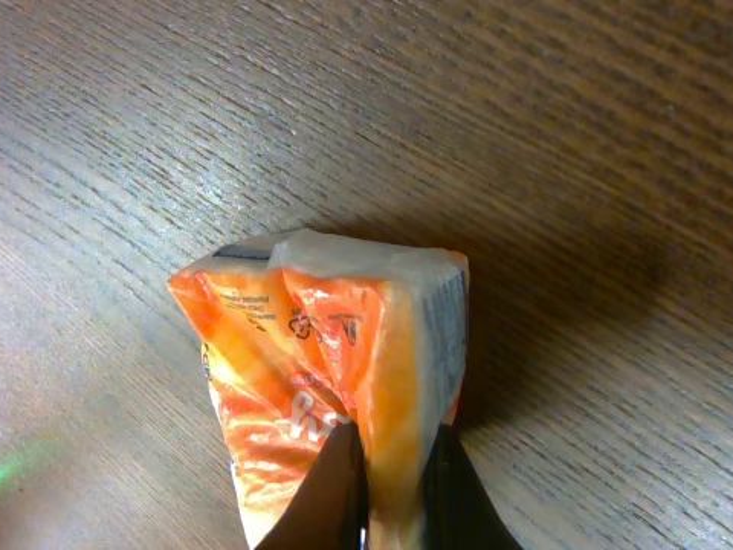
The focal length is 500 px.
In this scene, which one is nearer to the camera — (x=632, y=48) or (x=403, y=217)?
(x=632, y=48)

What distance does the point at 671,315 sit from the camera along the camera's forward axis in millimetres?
72

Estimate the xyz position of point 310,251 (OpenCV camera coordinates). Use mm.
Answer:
(-10, -4, 91)

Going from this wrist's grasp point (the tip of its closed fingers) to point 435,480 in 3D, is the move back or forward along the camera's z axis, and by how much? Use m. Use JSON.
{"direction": "back", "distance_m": 0.023}

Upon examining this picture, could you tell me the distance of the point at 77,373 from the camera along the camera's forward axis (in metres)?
0.169

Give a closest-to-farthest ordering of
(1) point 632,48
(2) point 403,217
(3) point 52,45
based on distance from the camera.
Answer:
(1) point 632,48
(2) point 403,217
(3) point 52,45

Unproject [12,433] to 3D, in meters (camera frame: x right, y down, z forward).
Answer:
(-0.150, 0.067, 0.215)

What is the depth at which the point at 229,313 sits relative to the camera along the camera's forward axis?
96mm

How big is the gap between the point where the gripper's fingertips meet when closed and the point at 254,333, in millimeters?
34

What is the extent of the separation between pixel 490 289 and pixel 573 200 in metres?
0.020

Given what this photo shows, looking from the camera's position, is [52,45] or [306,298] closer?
[306,298]

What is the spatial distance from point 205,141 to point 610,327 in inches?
3.45

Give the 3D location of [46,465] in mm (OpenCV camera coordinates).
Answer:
(-132, 78, 208)

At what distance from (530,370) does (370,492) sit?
3.4 cm

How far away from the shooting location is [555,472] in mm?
90

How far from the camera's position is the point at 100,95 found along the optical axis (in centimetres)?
12.0

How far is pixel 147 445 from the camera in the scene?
16.1 centimetres

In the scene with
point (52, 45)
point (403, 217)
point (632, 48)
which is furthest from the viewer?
point (52, 45)

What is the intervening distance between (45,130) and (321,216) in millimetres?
90

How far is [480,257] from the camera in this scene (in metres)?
0.084

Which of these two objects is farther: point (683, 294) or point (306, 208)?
point (306, 208)

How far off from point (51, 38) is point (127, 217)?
0.046 m

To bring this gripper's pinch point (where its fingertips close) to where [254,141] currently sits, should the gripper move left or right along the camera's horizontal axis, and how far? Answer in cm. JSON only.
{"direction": "left", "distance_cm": 2.6}

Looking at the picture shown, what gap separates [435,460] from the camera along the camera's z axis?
0.077 m

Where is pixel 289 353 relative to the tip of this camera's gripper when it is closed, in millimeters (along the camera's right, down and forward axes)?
(-18, -20, -1)

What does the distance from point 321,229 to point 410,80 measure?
0.034 m

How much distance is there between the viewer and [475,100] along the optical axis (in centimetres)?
7.7
